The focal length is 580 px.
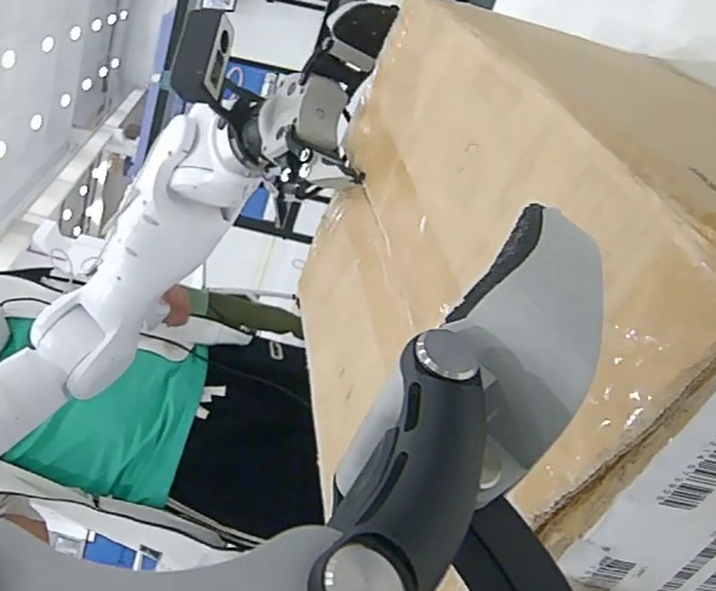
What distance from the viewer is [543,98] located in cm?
21.6

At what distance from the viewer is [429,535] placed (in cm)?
7.2

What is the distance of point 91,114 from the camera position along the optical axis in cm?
546.5

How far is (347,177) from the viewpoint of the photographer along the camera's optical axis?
42.0 cm

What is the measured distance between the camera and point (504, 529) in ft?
0.317

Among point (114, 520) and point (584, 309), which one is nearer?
point (584, 309)

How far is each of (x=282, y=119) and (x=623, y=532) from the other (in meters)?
0.359

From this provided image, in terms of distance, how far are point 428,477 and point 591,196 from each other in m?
0.125

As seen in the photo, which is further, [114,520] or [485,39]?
[114,520]

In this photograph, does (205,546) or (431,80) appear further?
(205,546)

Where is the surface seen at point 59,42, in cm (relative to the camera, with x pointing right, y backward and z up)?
(-299.1, -510.9, 252.4)

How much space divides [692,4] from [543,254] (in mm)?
366

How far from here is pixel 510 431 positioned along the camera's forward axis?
0.091 m

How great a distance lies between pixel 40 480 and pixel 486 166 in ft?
2.630

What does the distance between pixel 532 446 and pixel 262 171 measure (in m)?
0.443

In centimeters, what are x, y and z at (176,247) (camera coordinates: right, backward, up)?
(-19.2, -59.7, 4.4)

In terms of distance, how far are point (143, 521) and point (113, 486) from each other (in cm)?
6.6

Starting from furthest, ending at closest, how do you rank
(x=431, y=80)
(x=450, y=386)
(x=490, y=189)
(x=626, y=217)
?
(x=431, y=80), (x=490, y=189), (x=626, y=217), (x=450, y=386)

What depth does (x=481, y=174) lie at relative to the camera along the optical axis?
0.819ft

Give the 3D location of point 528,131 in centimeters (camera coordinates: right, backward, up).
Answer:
(5.9, -22.1, 5.8)

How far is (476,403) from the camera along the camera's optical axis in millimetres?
82

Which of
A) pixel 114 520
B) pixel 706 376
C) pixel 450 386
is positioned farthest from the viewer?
pixel 114 520

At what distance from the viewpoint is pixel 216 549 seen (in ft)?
2.922
